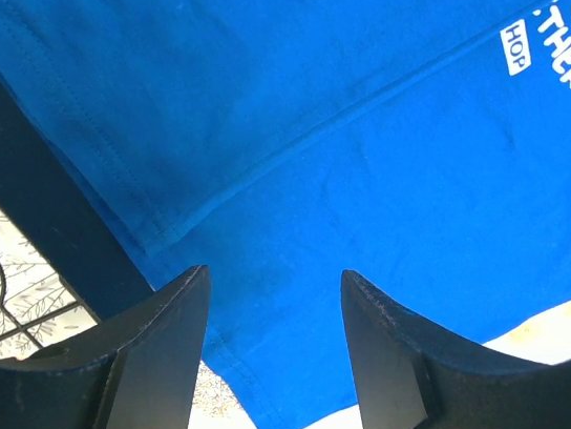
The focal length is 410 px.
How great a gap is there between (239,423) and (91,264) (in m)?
0.19

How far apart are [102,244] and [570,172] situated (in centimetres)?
27.3

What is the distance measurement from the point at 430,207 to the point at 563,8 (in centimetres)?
11.9

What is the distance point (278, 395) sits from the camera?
29.1 centimetres

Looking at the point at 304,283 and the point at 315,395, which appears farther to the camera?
the point at 315,395

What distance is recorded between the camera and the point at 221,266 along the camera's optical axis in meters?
0.23

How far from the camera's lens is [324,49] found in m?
0.20

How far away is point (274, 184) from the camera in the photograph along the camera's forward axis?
22.0cm

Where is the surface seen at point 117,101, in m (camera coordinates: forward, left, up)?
(0.187, 0.077, 0.051)

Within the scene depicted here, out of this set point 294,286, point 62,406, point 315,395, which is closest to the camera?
point 62,406

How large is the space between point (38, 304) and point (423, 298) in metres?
0.24

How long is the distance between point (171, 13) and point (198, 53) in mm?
19

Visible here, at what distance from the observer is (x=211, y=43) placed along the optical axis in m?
0.18

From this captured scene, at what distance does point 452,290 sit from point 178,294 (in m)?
0.22

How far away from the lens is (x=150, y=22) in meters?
0.18

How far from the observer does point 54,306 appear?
0.727 ft

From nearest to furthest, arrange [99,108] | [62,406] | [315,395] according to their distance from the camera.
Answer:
[62,406] < [99,108] < [315,395]

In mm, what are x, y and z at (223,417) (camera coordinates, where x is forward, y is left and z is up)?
(293, 45, -148)

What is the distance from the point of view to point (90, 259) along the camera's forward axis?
0.17 m

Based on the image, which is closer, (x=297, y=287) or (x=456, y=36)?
(x=456, y=36)

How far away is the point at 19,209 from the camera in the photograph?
5.46 inches

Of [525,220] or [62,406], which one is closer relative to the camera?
[62,406]

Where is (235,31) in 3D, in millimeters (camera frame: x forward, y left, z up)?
(185, 22, 81)
